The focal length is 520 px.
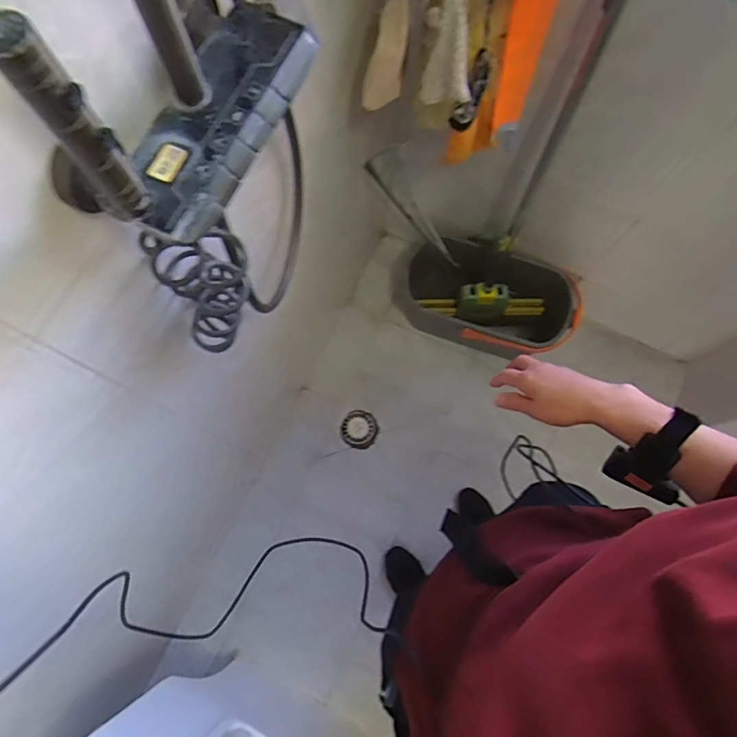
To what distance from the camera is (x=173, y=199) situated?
0.374 meters

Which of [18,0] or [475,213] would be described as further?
[475,213]

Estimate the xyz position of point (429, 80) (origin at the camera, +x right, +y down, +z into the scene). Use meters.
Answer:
(0.093, -0.443, 0.798)

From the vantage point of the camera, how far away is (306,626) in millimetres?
1400

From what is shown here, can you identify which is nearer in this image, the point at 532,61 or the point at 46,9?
the point at 46,9

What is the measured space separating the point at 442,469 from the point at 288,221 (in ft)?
2.957

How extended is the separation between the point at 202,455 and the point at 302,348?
437mm

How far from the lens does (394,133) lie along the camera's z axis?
3.040ft

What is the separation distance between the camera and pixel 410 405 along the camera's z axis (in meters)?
1.613

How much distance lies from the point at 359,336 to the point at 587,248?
723 millimetres

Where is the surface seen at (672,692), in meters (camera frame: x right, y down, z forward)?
(0.122, 0.131, 0.209)

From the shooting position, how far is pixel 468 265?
1571mm

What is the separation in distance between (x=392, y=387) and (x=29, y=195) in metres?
1.304

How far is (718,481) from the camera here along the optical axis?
0.468m

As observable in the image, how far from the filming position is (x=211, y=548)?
4.199 feet

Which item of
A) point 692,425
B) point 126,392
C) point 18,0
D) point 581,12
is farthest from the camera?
point 581,12

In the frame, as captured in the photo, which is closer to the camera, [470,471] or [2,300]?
[2,300]

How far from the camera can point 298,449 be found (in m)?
1.521

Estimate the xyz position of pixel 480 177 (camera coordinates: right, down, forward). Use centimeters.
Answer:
(26.9, -46.1, 125.3)

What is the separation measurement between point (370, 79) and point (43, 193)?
566 millimetres

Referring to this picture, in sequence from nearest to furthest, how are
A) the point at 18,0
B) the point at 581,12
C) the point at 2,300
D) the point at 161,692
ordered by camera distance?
1. the point at 18,0
2. the point at 2,300
3. the point at 581,12
4. the point at 161,692

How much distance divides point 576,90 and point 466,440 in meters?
0.892

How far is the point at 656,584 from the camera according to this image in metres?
0.257
